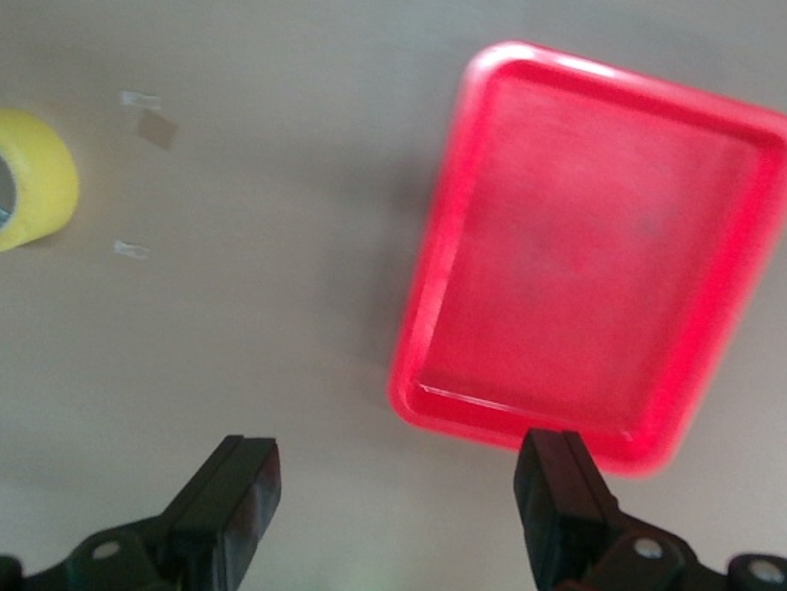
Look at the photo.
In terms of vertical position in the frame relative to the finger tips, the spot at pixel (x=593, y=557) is further down.
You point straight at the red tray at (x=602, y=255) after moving 6.1 inches to the right and 1.5 inches up.
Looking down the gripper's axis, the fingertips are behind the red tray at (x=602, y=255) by 12.0 inches.
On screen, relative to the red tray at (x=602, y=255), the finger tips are lower.
